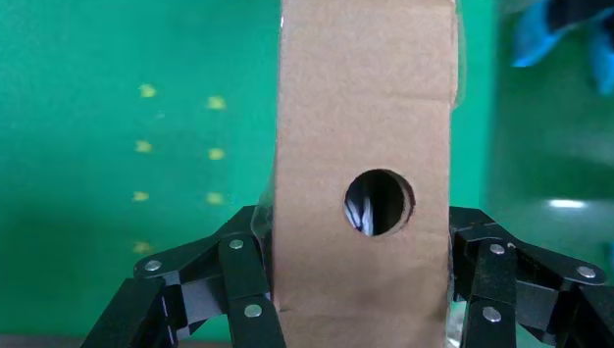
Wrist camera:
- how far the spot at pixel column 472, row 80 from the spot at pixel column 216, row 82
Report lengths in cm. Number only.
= 32.3
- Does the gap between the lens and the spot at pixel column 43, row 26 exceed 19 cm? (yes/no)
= Yes
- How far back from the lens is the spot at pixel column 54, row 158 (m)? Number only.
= 0.433
